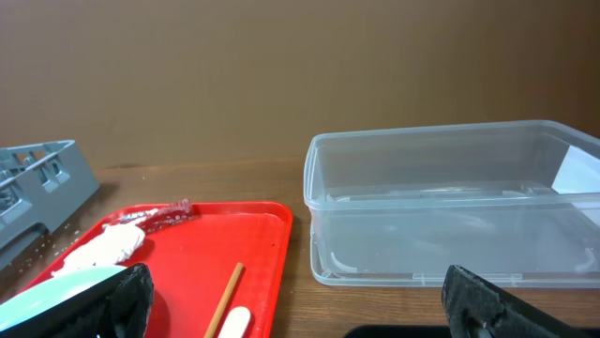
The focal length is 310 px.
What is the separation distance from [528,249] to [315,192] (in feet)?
0.698

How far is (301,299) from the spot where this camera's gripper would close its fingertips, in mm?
237

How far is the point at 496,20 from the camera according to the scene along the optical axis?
0.477 meters

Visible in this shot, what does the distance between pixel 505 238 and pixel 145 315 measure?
309mm

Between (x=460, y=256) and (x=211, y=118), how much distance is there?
1.624 feet

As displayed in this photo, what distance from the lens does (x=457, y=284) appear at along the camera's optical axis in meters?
0.088

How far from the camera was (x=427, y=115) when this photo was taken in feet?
1.841

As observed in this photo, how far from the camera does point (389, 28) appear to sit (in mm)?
501

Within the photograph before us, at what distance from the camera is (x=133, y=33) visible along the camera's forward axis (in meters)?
0.552

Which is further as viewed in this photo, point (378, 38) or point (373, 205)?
point (378, 38)

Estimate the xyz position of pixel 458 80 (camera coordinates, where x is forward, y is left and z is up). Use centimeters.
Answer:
(52.5, -28.1, 15.2)

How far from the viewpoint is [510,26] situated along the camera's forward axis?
47.8 cm

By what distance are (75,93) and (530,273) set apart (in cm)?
80.3

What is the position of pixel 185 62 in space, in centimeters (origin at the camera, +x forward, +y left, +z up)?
(56.6, 20.9, 19.7)

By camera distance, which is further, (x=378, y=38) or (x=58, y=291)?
(x=378, y=38)

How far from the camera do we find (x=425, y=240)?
29.6 centimetres

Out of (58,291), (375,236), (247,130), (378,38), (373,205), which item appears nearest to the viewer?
(373,205)

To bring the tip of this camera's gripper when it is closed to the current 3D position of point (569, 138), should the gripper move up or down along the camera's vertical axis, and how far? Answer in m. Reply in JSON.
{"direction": "up", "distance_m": 0.069}

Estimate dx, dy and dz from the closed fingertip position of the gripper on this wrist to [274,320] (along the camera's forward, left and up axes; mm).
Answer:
(197, 22, -112)

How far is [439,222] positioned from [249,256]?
21.9cm

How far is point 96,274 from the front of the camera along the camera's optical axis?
347 mm

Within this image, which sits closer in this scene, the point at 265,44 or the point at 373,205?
the point at 373,205

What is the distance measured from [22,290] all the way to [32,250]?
90mm

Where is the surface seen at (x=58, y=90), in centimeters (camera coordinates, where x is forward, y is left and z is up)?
(62.3, 49.4, 16.0)

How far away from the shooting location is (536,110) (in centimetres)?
53.3

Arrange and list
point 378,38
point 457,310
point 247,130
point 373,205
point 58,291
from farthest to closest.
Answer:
point 247,130, point 378,38, point 58,291, point 373,205, point 457,310

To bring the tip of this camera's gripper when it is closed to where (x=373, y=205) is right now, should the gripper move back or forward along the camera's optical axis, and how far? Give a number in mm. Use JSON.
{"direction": "forward", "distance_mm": 180}
